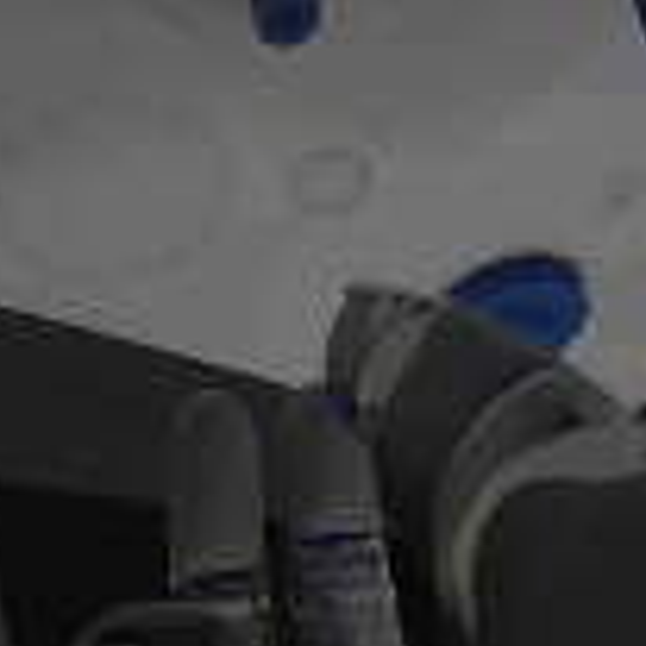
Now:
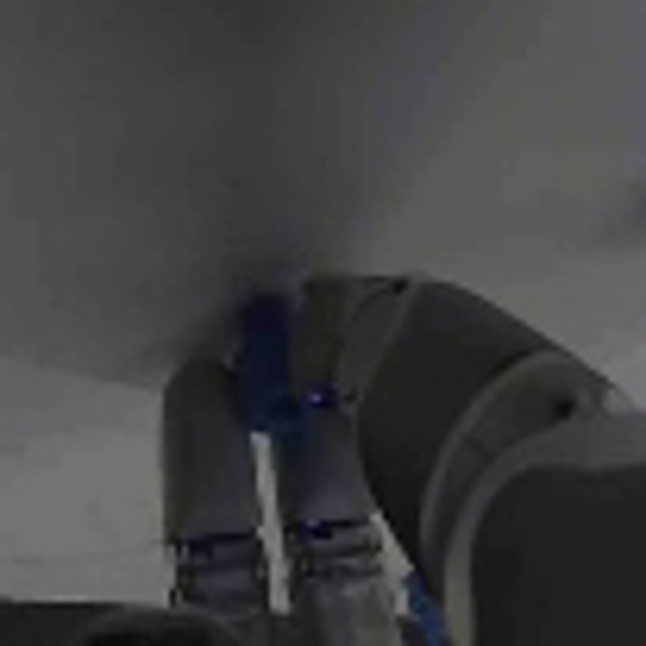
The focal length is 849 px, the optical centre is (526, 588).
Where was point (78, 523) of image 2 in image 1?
[112, 237]
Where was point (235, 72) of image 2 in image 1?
out of view
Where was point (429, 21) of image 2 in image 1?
out of view
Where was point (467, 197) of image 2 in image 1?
out of view
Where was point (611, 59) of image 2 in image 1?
out of view
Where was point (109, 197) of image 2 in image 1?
out of view
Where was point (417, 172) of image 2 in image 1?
out of view
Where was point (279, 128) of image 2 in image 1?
out of view
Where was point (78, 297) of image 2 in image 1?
out of view
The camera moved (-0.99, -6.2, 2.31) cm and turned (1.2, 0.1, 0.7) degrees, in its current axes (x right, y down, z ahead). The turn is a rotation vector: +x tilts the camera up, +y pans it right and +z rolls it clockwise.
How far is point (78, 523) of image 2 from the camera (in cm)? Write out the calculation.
Match in image 1: (112, 237)
Lens distortion: too large to triangulate
Depth by eye ~ 18.7 cm
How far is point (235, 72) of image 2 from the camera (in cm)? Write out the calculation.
Match in image 1: out of view, so can't triangulate
Depth by eye ~ 8.6 cm
